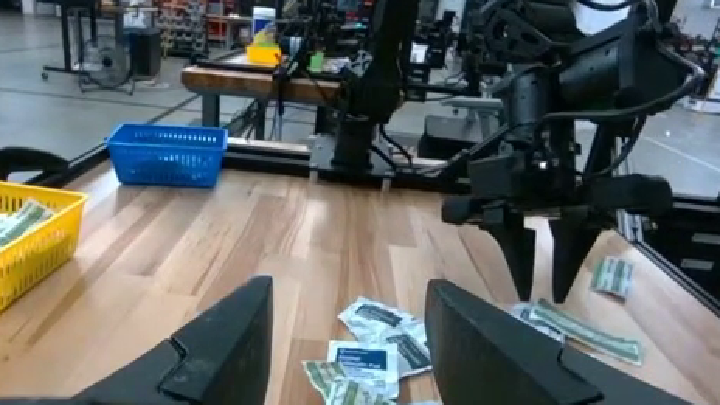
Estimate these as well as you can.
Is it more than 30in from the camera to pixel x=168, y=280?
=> No
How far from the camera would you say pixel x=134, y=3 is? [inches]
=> 151.3in
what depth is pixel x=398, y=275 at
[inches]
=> 20.1in
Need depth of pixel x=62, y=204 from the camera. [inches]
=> 17.6in
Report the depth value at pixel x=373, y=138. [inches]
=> 29.9in
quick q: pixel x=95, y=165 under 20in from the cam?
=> No
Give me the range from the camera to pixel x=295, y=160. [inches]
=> 30.5in
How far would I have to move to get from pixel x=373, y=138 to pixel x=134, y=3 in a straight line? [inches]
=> 151.8in
